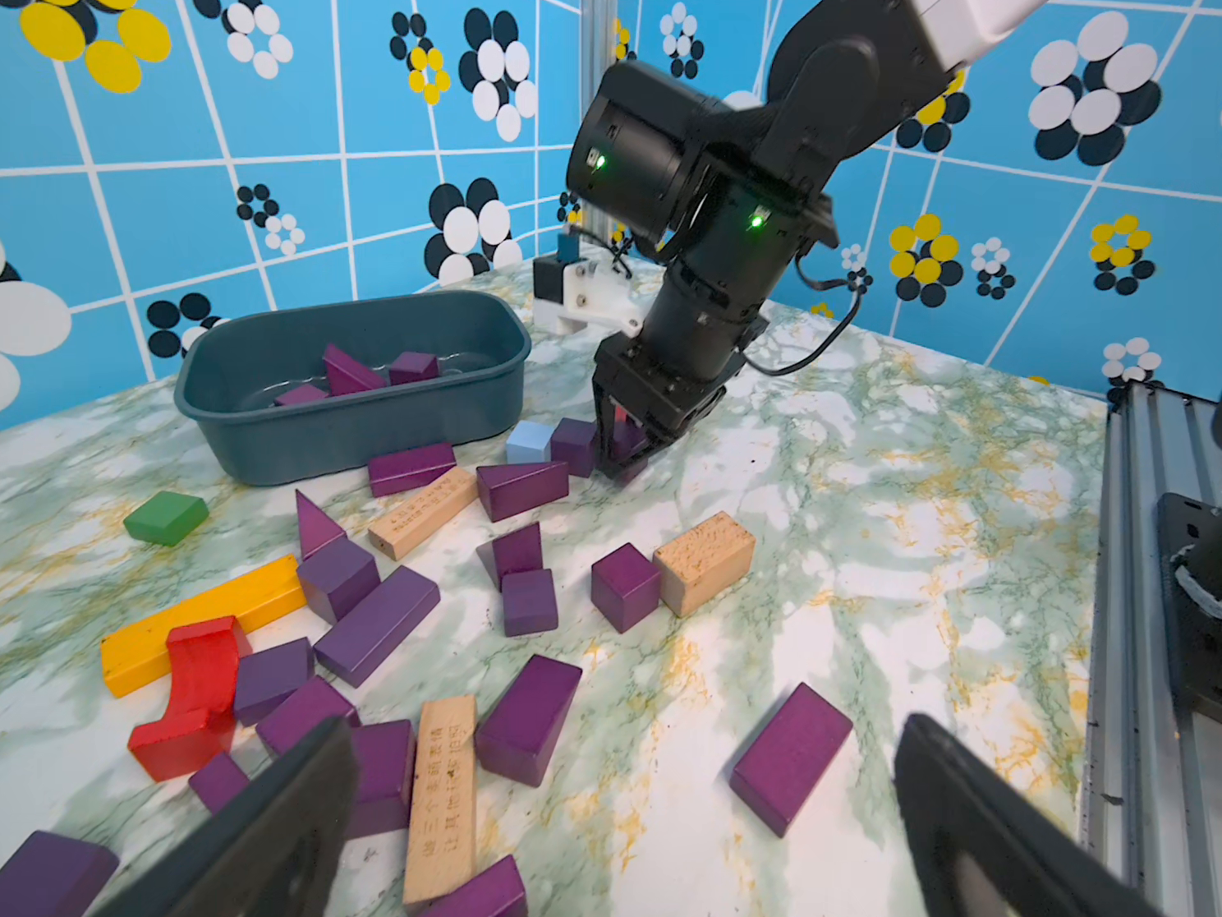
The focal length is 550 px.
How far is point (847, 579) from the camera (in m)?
0.355
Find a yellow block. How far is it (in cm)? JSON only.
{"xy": [256, 596], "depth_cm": 30.6}
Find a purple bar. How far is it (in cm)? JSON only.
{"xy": [519, 733], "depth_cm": 24.6}
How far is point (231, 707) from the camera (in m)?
0.260
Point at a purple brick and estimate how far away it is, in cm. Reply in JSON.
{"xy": [777, 774], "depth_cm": 24.4}
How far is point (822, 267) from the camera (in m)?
0.760
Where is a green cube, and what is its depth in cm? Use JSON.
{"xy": [163, 520], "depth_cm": 34.7}
